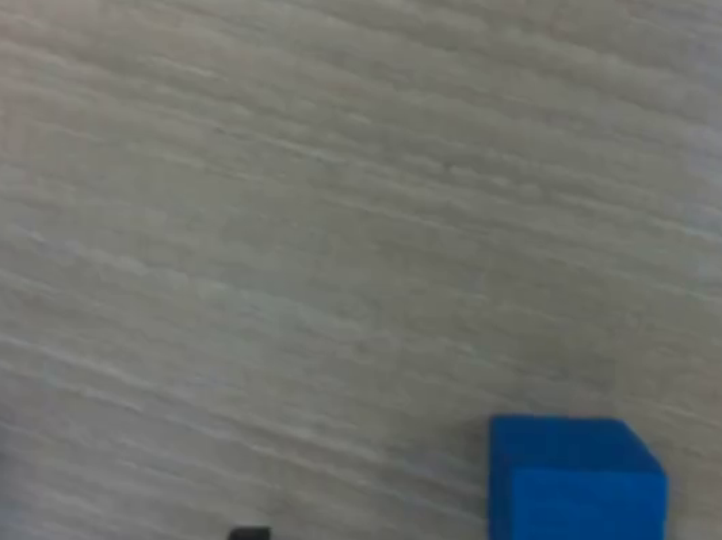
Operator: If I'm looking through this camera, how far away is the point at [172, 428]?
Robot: 16 centimeters
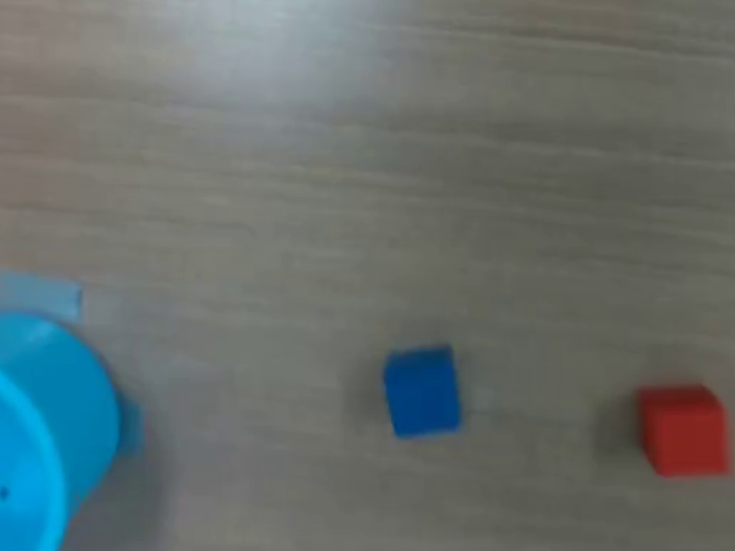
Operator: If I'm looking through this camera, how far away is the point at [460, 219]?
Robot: 33 centimeters
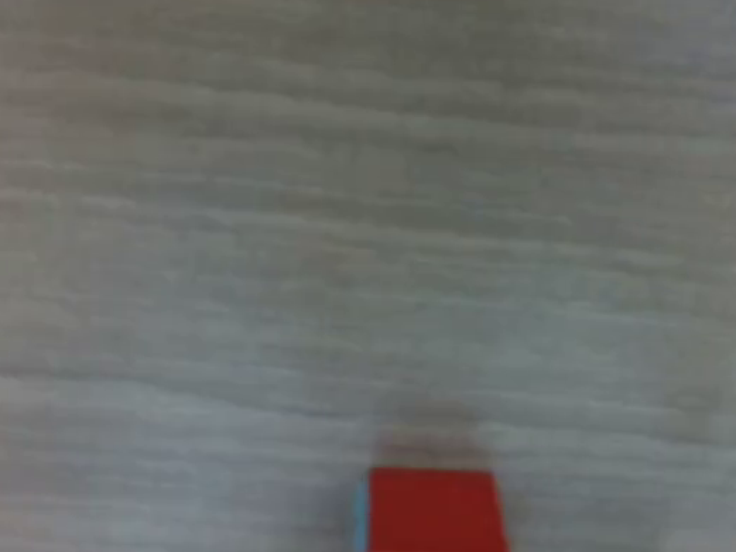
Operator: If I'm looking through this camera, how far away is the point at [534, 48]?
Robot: 14 centimeters
